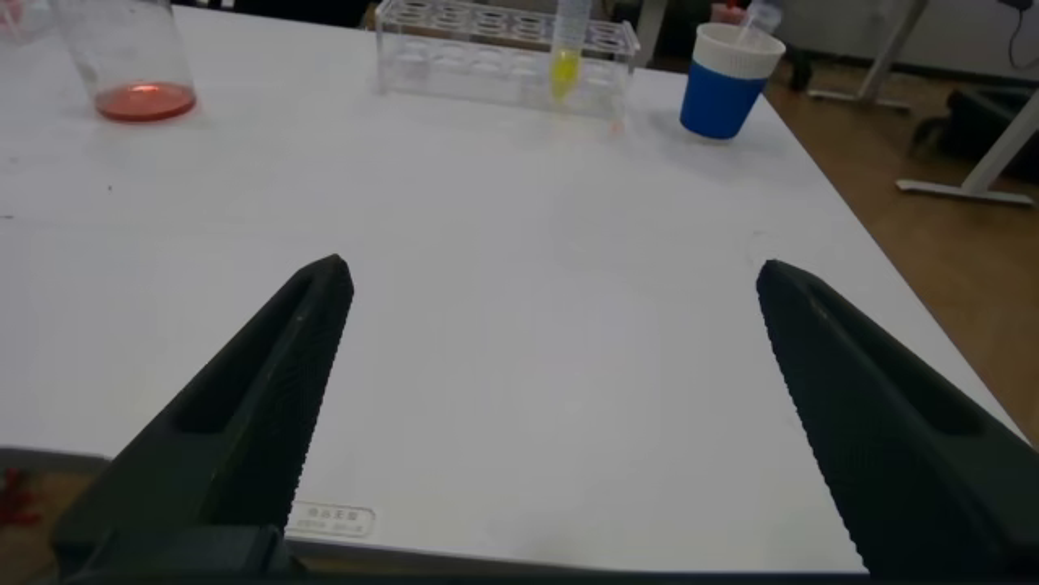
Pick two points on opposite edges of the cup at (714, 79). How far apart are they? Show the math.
Actual span ≈ 6.5 cm
Edge pixels: (688, 74), (761, 89)
Span in the image = √((761 − 688)² + (89 − 74)²) = 75 px
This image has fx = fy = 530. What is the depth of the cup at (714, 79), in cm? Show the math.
Depth = focal length × actual span ÷ span in the image = 530 × 6.5 ÷ 75 = 45.9 cm
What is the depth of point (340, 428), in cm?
24.8
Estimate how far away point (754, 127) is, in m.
0.548
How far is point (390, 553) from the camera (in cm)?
21.3
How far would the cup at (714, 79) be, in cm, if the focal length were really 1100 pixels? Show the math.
Depth = focal length × actual span ÷ span in the image = 1100 × 6.5 ÷ 75 = 95.3 cm
